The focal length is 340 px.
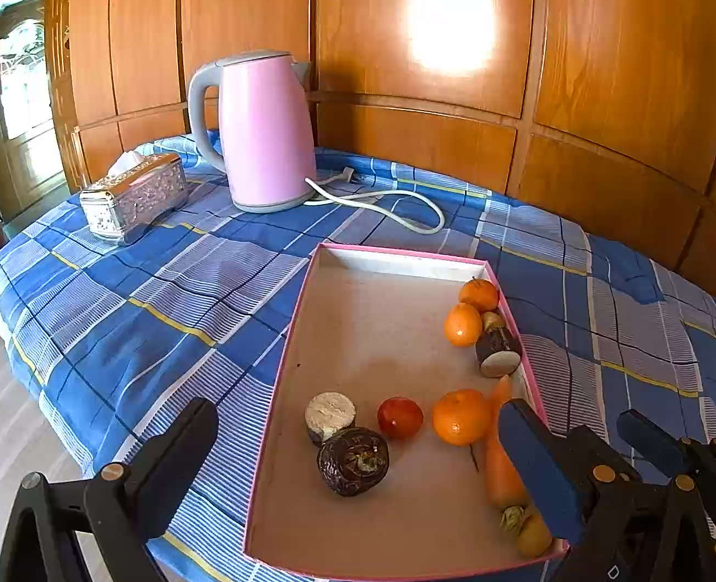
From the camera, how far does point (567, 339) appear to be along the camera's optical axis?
30.8 centimetres

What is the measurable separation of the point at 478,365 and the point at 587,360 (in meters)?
0.140

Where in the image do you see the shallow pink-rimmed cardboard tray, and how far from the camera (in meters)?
[306,303], 0.301 meters

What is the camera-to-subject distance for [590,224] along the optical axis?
486 mm

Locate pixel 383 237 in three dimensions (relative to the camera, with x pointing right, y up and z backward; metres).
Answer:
(0.034, 0.070, -0.439)

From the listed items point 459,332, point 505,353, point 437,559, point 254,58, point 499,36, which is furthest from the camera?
point 499,36

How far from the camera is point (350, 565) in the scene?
0.146 meters

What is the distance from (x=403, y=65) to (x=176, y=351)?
0.534 metres

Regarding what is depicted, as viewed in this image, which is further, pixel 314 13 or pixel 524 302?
pixel 314 13

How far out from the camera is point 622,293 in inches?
14.49

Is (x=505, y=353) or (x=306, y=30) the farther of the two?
(x=306, y=30)

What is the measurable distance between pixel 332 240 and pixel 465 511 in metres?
0.337

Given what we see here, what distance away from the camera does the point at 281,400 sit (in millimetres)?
219

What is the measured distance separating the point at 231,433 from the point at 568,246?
479mm

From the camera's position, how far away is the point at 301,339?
0.276m

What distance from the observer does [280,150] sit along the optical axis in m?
0.445

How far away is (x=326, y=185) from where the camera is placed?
564 millimetres

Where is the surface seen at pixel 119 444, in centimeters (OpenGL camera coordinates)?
(-18.2, -11.6, -18.9)
